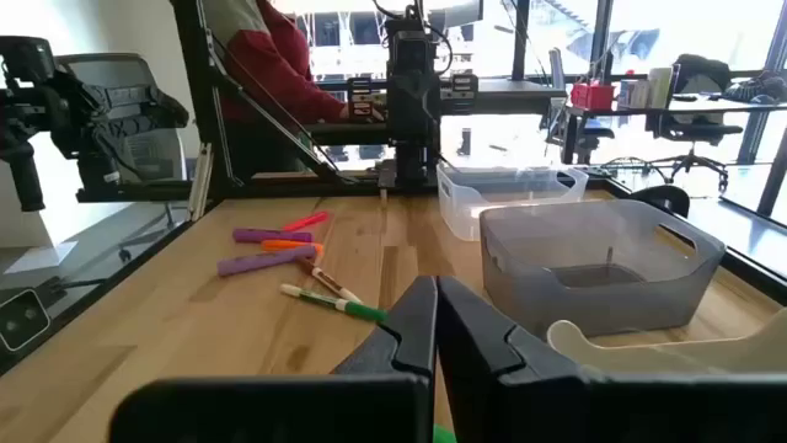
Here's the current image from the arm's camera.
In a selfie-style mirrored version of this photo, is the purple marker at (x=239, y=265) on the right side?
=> yes
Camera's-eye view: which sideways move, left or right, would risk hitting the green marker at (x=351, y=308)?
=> left
